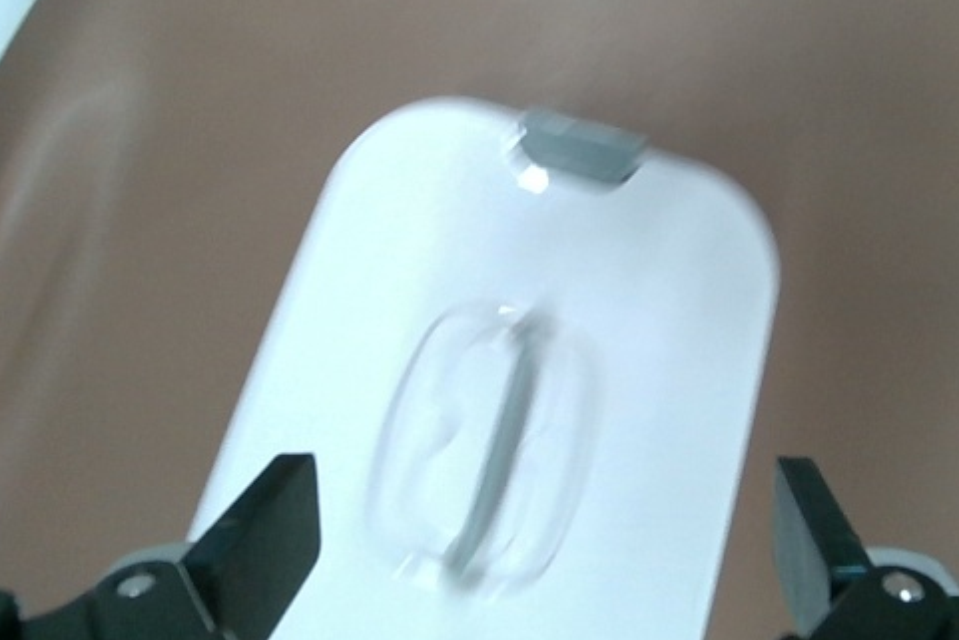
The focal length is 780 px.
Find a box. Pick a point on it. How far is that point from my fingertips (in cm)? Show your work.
Where the fingertips would meet: at (545, 500), depth ≈ 16.4 cm
Box: at (547, 242), depth ≈ 39.3 cm
Ahead = object depth - fingertip depth = 39.3 - 16.4 = 22.9 cm
Right of the fingertips ≈ -1.4 cm
Down from the fingertips ≈ -4.5 cm
Straight-line distance = sqrt(ahead^2 + right^2 + down^2) = sqrt(22.9^2 + (-1.4)^2 + (-4.5)^2) = 23.4 cm
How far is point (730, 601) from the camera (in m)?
0.49
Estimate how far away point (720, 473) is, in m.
0.37
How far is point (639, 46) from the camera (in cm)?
59.2
